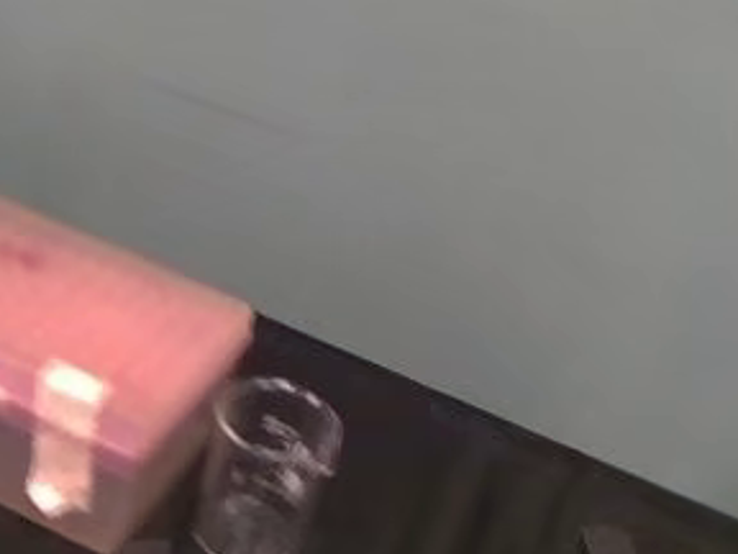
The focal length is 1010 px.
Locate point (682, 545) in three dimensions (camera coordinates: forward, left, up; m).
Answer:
(0.399, -0.120, -0.102)

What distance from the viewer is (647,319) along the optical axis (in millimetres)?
703

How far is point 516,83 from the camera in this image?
26.07 inches

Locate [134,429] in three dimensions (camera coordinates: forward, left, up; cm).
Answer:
(29.2, 6.8, -4.4)

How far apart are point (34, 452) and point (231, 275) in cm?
48.9

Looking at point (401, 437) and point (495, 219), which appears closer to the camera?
point (401, 437)

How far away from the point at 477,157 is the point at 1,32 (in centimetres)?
37.9

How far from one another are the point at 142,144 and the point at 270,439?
47.1 centimetres

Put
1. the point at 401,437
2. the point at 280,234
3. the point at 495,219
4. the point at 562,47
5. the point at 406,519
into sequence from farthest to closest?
the point at 280,234, the point at 495,219, the point at 562,47, the point at 401,437, the point at 406,519

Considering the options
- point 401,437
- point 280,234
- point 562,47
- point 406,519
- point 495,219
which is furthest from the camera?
point 280,234

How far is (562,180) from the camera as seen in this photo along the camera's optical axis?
680mm

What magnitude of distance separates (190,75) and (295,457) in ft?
1.564

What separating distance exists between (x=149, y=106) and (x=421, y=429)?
0.424m

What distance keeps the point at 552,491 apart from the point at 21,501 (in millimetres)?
202

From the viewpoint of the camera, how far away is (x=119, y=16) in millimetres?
722

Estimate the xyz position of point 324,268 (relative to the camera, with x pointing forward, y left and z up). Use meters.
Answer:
(0.759, 0.034, 0.007)

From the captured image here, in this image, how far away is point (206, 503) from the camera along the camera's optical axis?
0.325m

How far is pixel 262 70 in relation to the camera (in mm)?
709

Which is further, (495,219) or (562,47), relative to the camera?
(495,219)

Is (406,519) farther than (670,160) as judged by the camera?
No

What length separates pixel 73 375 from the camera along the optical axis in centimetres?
29.5

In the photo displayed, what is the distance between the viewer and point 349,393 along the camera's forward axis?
42.3cm

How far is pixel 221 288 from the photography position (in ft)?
2.600
